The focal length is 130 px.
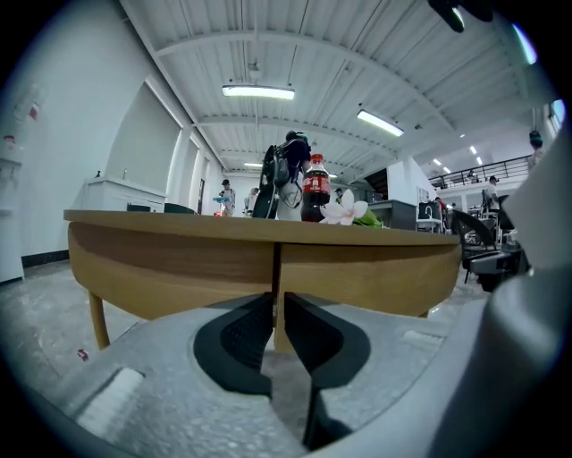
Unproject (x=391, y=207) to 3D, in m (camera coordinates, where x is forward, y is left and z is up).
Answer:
(1.061, -1.006, 0.186)

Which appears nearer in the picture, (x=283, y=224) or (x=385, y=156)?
(x=283, y=224)

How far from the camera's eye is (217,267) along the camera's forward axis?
0.351ft

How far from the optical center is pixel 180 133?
7.495 ft

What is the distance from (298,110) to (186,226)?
11.014 feet

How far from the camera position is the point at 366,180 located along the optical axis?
4925 millimetres

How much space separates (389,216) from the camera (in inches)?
44.10

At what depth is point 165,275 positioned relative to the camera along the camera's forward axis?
0.10 meters

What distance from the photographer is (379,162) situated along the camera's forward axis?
3754 millimetres

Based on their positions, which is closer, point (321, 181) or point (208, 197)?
point (321, 181)

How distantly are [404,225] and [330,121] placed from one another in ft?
9.23

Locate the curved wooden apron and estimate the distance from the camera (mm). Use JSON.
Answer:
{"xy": [169, 259], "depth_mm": 100}

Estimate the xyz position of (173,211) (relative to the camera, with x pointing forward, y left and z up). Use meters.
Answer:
(1.790, 1.717, 0.243)

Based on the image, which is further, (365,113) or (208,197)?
(208,197)

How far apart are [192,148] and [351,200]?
4.33 meters

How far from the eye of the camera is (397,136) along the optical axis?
244.3 cm

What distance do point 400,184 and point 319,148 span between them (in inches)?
110.35

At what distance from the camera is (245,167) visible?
4.87m
